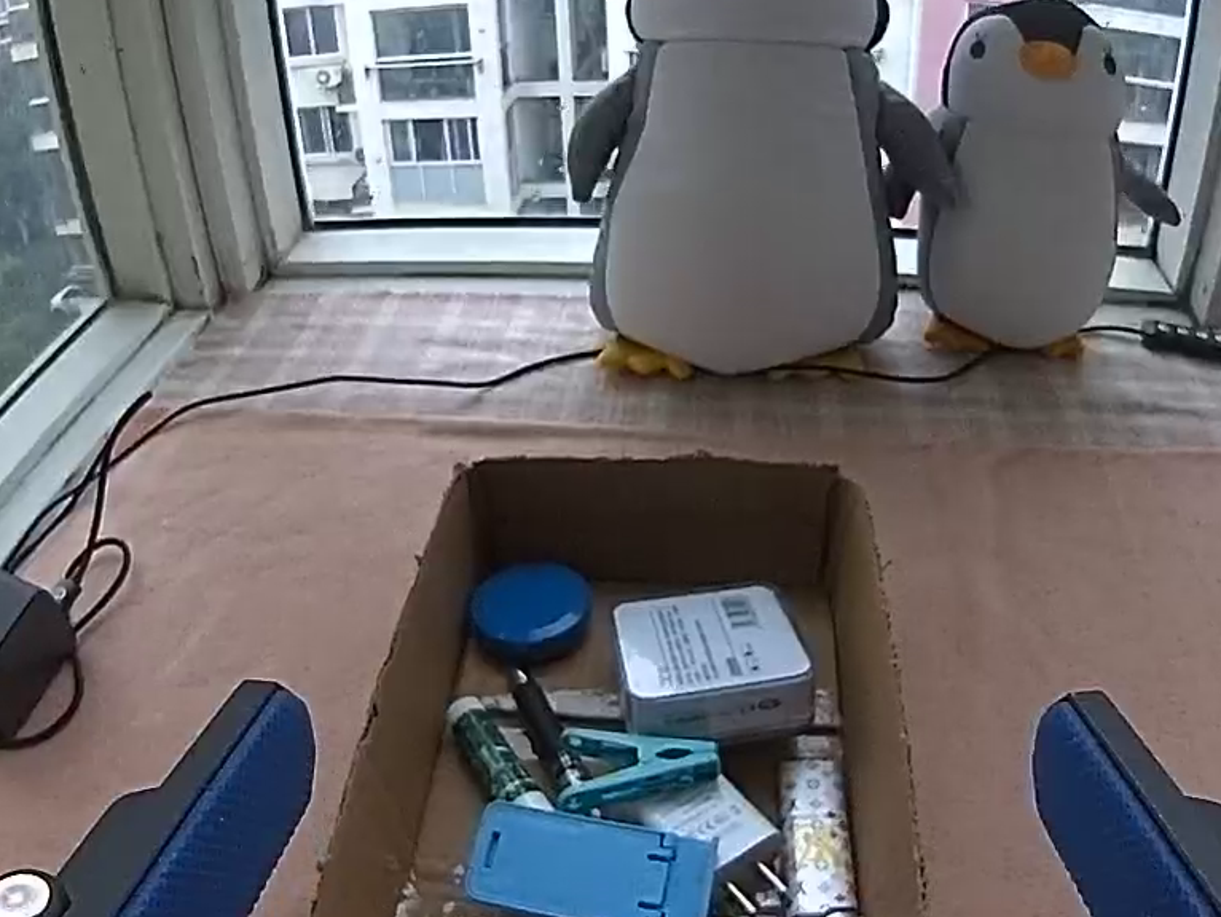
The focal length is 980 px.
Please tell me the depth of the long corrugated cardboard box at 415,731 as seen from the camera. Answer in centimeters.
About 33.7cm.
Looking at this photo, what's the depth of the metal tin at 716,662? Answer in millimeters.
I'd estimate 343mm.
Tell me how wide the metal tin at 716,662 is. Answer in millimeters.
That'd be about 69mm.
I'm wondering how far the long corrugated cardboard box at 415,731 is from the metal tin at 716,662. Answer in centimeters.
About 11.3cm, straight-line.
